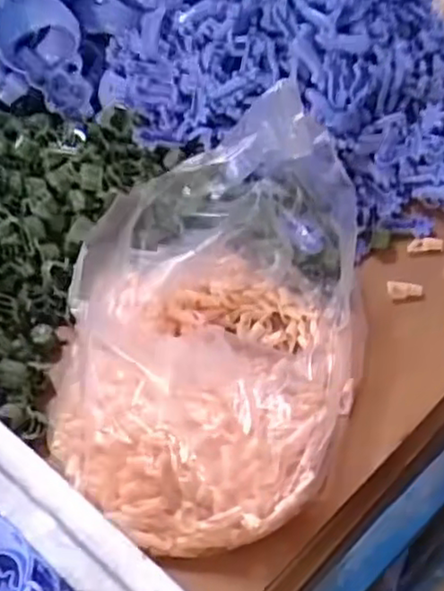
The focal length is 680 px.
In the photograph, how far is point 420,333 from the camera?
1.442 ft

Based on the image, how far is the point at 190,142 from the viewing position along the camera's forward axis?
0.514 metres

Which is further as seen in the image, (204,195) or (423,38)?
(423,38)

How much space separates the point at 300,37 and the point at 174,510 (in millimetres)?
345

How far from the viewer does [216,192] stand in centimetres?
45.2

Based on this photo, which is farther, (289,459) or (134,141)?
(134,141)

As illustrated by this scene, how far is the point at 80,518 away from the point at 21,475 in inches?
1.56

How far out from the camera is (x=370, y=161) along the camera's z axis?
0.506 m

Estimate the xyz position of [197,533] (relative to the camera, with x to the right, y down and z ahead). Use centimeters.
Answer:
(-1.3, 12.4, 34.2)

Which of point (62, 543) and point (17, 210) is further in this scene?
point (17, 210)

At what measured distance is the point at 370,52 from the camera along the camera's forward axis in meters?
0.512

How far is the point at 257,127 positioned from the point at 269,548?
0.236 m

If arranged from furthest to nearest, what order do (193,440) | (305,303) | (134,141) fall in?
(134,141)
(305,303)
(193,440)

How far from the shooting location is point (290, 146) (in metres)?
0.393

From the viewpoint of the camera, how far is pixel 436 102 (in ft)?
1.671

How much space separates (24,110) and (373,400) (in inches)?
13.66

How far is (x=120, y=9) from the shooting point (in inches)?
22.55

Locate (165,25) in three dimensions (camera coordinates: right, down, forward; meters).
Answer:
(-0.039, -0.196, 0.544)

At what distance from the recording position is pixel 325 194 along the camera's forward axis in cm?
47.3

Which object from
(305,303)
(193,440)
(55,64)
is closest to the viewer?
(193,440)

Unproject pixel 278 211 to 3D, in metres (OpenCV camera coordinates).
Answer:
(0.039, -0.055, 0.464)

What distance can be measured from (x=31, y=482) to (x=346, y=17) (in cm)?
38.5

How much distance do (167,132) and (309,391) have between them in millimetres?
226
